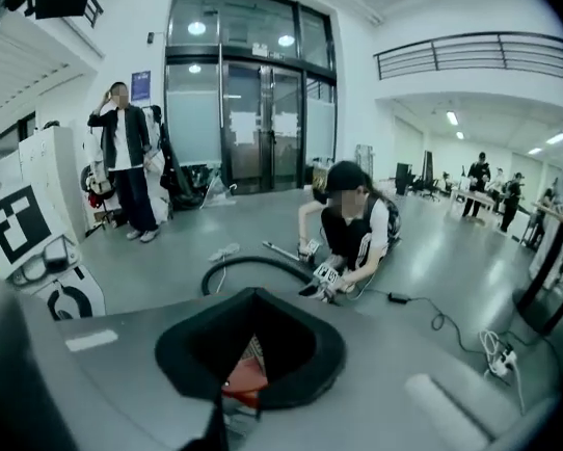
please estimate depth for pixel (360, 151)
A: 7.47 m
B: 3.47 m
B: 3.47 m
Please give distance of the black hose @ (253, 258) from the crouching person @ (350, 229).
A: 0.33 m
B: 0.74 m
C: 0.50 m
B: 0.74 m
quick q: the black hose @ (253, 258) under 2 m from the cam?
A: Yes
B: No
A: Yes
